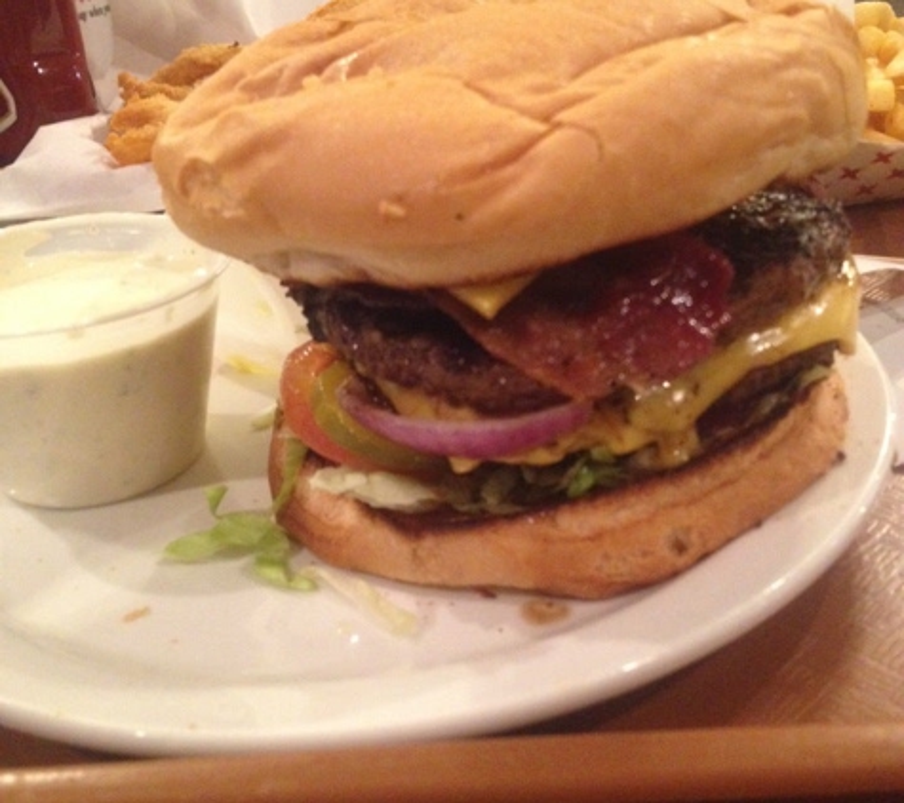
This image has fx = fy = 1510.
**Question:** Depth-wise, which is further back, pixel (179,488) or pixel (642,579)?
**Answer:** pixel (179,488)

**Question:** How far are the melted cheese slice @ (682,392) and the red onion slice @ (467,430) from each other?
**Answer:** 1.6 inches

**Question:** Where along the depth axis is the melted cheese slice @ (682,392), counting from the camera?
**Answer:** 10.7 inches

